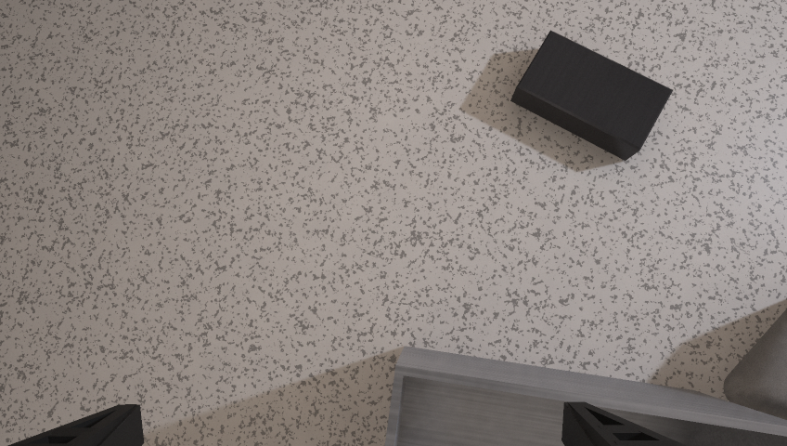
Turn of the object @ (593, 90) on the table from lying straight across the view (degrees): 31
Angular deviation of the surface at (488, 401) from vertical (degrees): 90
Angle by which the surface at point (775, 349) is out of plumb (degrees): 0
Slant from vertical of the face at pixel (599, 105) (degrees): 90
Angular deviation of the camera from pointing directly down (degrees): 11
